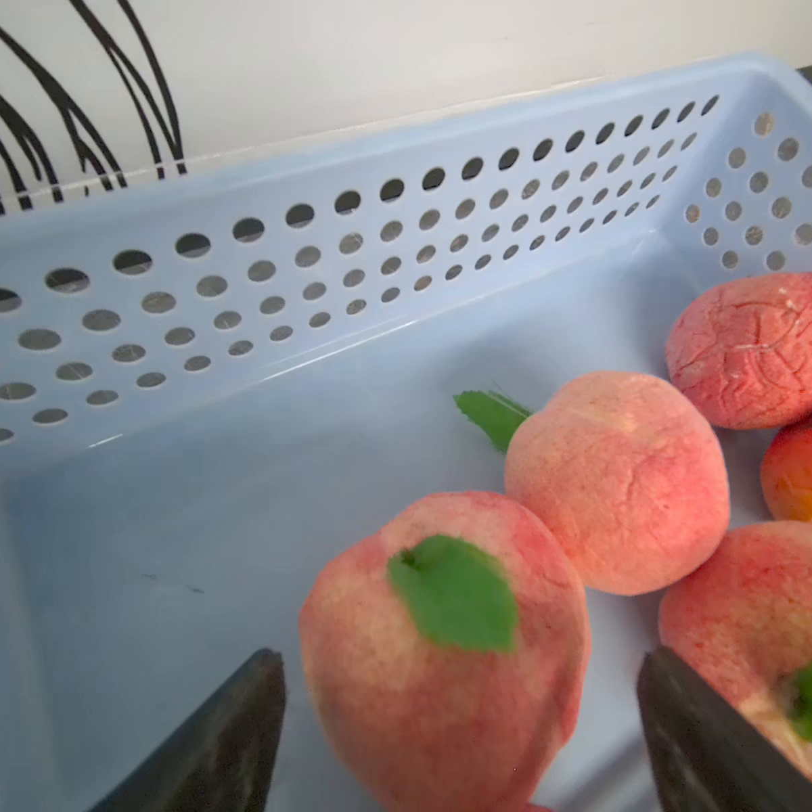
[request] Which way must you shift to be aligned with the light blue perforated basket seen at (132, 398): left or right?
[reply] left
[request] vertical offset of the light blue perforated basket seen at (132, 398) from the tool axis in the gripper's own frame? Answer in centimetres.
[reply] 2.2 up
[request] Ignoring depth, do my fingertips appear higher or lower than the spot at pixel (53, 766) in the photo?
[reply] higher
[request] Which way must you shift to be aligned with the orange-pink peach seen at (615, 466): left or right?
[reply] right
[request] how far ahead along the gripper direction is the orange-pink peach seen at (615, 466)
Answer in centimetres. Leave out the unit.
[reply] 4.2
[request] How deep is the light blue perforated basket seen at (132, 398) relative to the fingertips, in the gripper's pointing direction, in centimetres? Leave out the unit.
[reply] 7.7
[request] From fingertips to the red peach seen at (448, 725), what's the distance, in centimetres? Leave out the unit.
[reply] 1.2
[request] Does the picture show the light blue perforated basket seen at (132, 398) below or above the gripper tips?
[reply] above
